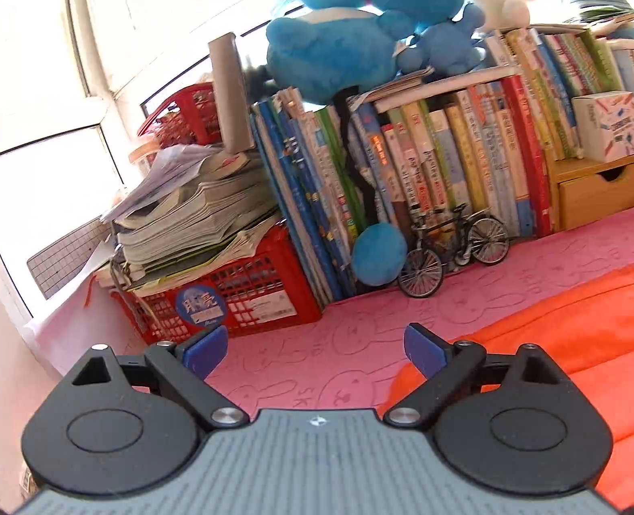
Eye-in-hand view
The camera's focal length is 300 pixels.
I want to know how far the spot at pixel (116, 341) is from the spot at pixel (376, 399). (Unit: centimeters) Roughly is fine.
I get 47 cm.
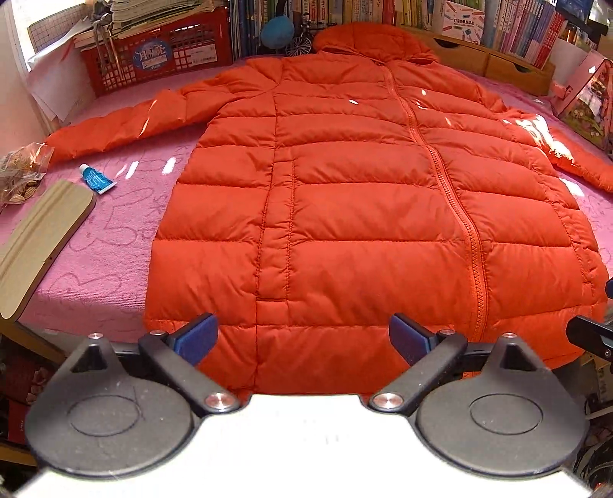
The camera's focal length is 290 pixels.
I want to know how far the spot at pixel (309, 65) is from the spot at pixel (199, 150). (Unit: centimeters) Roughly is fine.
I get 24 cm.
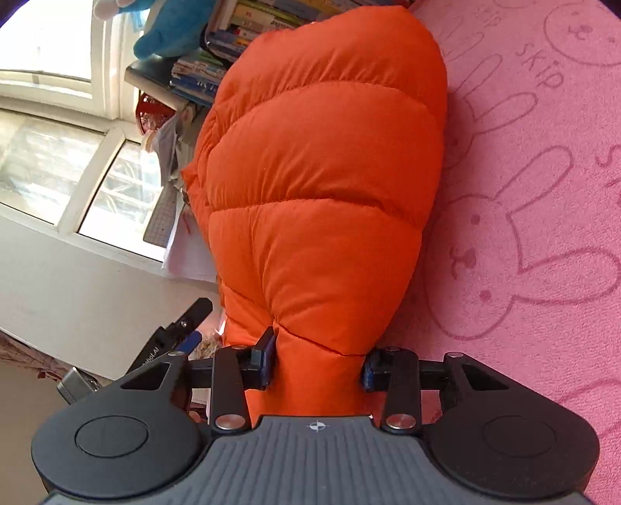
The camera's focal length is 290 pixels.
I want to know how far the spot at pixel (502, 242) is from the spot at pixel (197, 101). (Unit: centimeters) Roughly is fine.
I get 53 cm.
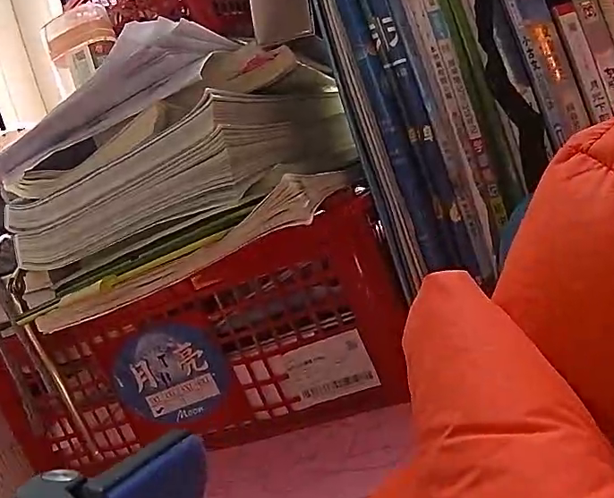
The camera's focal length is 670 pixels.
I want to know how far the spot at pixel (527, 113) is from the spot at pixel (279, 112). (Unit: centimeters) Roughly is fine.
I get 16 cm.
